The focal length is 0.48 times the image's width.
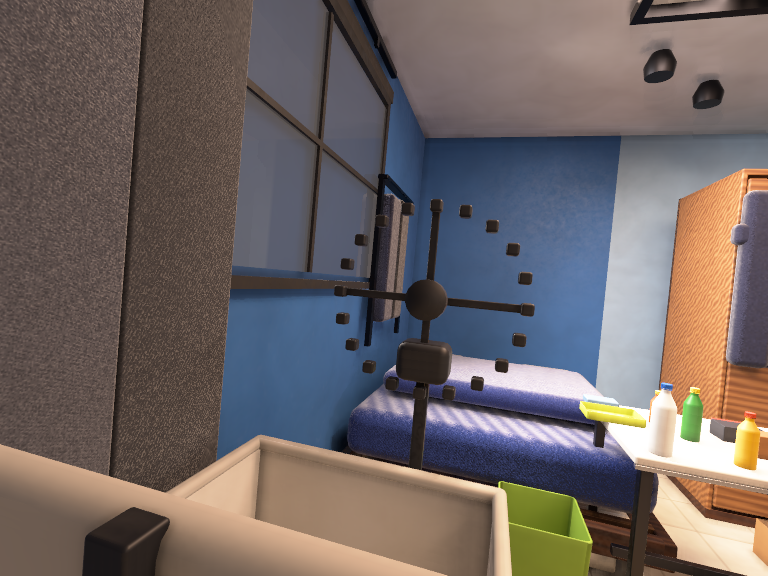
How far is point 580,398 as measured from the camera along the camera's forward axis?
82.35 inches

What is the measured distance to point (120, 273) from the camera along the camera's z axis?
2.584 feet

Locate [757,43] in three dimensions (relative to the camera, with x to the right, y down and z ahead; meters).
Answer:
(2.050, -1.342, 2.114)

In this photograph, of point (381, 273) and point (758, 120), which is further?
point (758, 120)

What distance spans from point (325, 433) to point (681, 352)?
2520 millimetres

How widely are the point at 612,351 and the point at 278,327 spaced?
3167mm

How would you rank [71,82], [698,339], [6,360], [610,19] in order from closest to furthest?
[6,360] → [71,82] → [610,19] → [698,339]

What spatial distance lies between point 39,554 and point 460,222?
12.503 feet

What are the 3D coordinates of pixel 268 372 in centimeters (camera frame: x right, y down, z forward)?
(-44.7, 32.7, 149.1)

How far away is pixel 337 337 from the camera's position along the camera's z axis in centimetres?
214.1

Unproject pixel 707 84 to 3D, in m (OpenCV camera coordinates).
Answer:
(2.019, -1.270, 2.404)

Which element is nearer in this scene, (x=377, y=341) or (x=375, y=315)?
(x=375, y=315)

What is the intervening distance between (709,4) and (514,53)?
93.4 cm

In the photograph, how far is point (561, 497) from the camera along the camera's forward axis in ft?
5.139

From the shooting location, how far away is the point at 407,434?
198.5cm

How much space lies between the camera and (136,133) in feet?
2.614

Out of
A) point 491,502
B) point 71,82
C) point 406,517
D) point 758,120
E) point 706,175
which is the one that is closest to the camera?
point 71,82

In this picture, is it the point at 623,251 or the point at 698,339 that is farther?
the point at 623,251

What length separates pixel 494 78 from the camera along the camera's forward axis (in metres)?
2.701

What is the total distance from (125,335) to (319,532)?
763mm

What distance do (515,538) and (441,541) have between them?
0.490m

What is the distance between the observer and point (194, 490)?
2.942ft

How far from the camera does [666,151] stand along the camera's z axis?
3.354m
